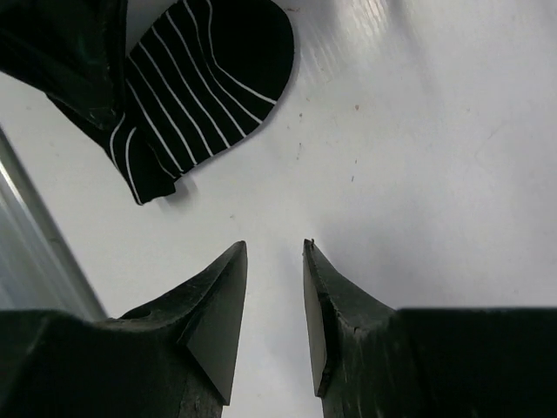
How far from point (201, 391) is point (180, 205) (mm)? 165
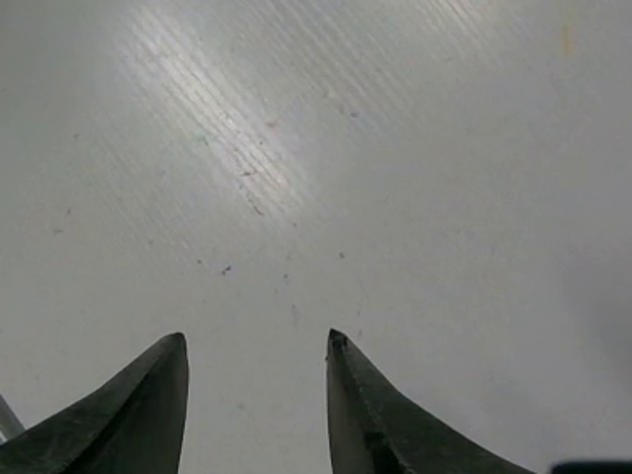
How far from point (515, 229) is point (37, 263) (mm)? 267
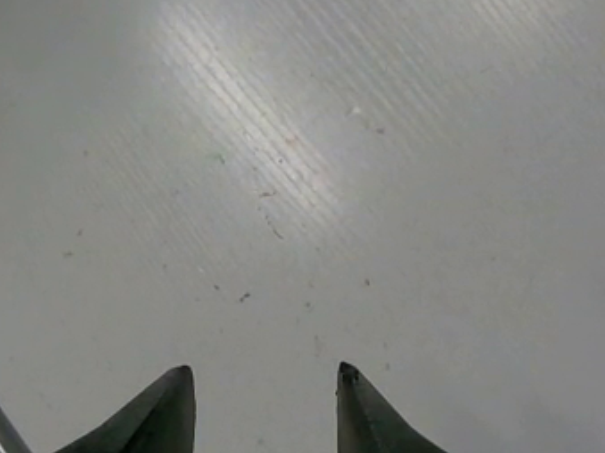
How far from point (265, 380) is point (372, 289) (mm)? 74
